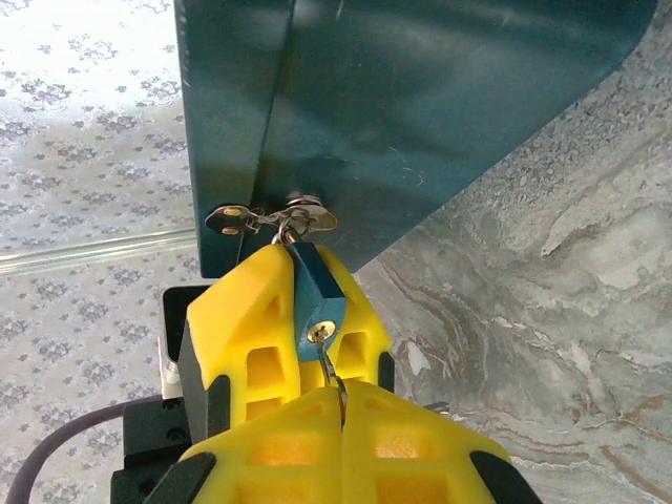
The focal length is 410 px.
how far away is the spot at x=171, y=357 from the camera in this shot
It's about 17.6cm away.
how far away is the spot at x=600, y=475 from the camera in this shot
It's about 12.4cm away.
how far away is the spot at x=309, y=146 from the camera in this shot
It's about 10.0cm away.
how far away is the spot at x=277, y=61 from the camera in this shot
It's about 7.6cm away.
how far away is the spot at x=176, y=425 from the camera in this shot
It's about 14.7cm away.
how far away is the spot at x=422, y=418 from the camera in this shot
It's about 7.4cm away.
